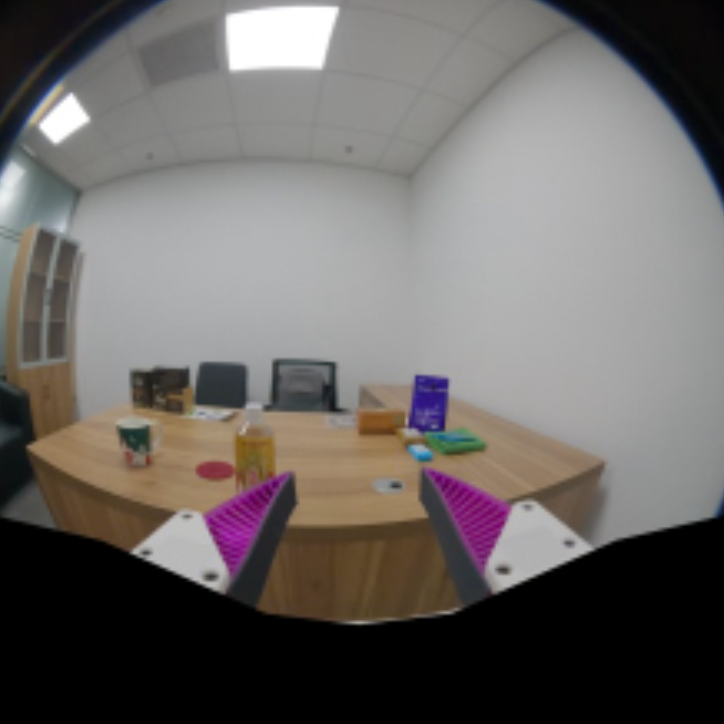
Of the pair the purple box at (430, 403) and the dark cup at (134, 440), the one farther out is the purple box.
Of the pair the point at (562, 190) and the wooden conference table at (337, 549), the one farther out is the point at (562, 190).
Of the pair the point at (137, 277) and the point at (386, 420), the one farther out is the point at (137, 277).
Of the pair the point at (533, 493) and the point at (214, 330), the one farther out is the point at (214, 330).
